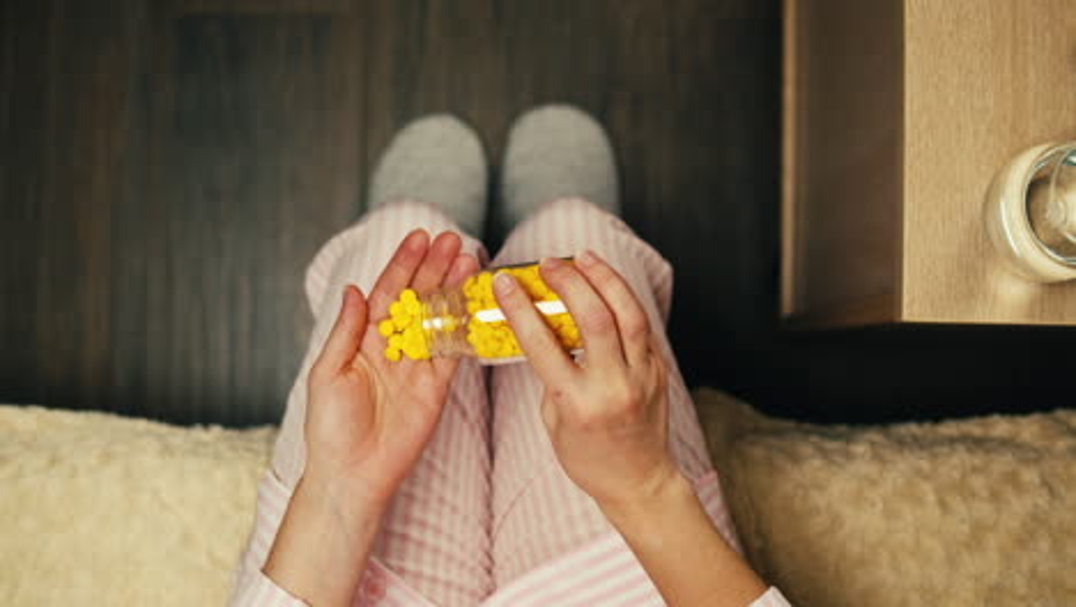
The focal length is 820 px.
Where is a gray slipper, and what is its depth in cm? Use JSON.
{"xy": [435, 171], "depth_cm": 69.9}
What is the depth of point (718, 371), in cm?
77.1
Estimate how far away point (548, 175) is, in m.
0.685
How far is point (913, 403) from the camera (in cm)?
77.1
